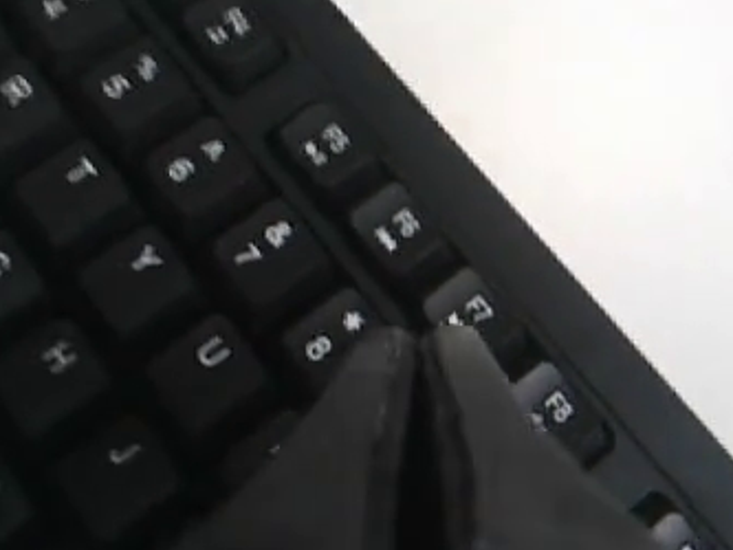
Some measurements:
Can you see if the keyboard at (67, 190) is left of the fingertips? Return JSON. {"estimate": true}
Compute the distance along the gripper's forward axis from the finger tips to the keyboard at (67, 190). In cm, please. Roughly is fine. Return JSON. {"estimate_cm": 7}
